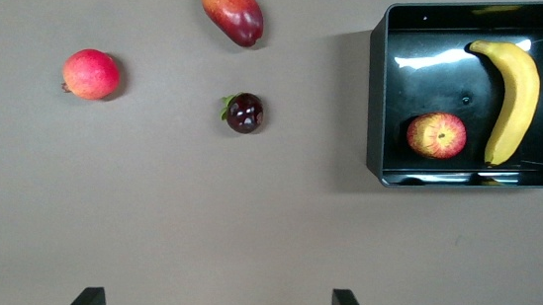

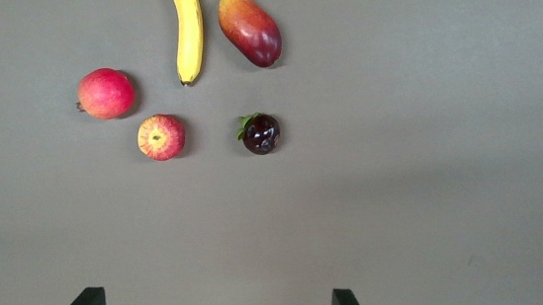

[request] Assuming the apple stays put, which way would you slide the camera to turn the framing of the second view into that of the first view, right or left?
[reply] left
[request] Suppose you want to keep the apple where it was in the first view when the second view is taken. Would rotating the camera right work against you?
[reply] yes
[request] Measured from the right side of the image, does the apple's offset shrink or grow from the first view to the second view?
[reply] grow
